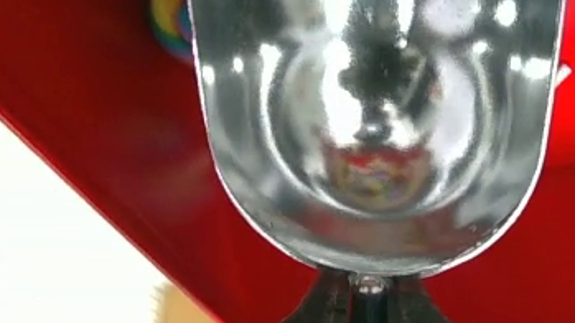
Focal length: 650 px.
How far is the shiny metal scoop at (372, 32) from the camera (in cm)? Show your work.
Actual size ≈ 5.8 cm
Edges: (195, 32), (559, 32)
Apparent size = 559 - 195 = 364 px
Depth = focal length * actual size / apparent size = 650 * 5.8 / 364 = 10.4 cm
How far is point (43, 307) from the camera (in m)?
0.256
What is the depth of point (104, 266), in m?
0.233
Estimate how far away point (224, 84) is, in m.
0.106
